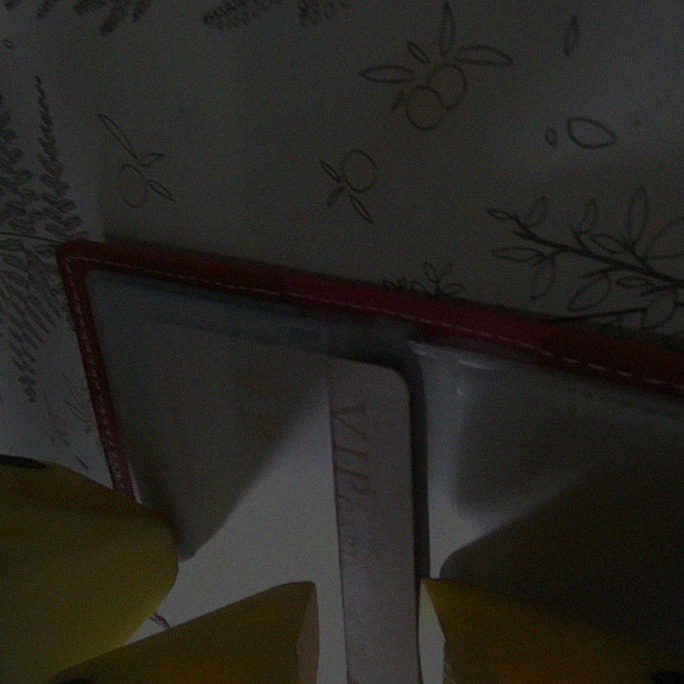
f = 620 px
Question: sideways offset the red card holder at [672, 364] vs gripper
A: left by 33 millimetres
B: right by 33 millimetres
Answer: B

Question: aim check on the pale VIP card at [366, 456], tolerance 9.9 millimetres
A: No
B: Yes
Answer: A

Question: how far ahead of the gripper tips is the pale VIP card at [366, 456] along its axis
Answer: 10 millimetres

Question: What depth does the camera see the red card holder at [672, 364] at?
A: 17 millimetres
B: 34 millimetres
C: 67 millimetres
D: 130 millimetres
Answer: C

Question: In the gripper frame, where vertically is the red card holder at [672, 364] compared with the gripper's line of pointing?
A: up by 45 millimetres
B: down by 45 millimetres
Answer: A

